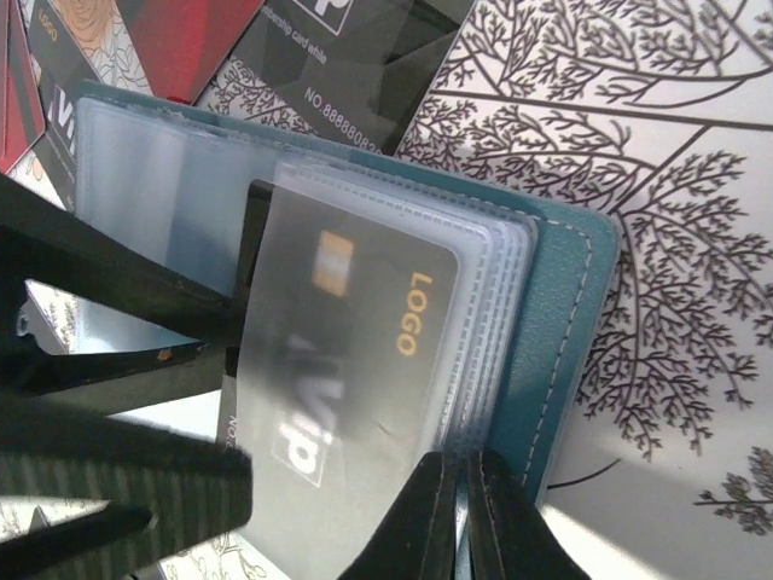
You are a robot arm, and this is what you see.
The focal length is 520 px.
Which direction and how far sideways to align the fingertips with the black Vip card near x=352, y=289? Left 2 centimetres.
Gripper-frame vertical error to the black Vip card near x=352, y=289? Up 3 centimetres.
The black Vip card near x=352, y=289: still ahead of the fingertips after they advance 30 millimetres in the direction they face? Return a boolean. False
